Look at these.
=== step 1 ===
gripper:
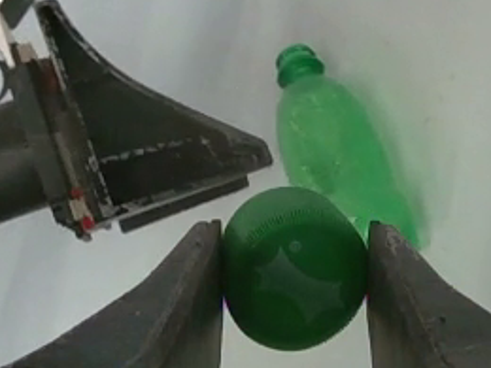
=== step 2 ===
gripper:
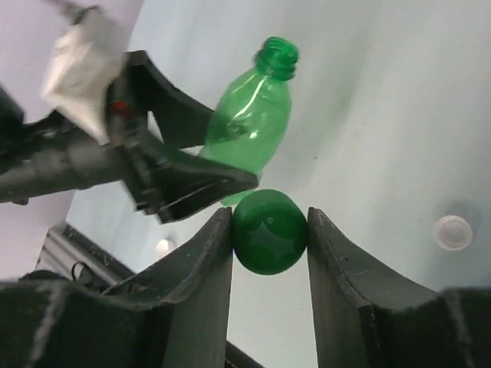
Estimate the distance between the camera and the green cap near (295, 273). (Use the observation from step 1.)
0.138 meters
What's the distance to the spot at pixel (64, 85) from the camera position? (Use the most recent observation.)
0.230 meters
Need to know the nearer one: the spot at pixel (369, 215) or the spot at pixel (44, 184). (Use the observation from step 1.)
the spot at pixel (44, 184)
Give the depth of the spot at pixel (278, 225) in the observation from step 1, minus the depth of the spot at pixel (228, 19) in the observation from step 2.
-0.498 meters
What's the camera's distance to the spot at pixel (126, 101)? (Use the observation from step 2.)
0.282 meters
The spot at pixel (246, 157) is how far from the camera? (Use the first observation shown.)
0.346 meters
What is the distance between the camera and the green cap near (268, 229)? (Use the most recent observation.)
0.137 meters
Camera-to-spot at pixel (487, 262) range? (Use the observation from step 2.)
0.314 meters
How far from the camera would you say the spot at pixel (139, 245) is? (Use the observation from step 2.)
0.656 meters
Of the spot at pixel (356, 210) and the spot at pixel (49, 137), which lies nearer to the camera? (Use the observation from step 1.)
the spot at pixel (49, 137)
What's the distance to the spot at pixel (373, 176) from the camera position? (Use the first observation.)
0.413 meters
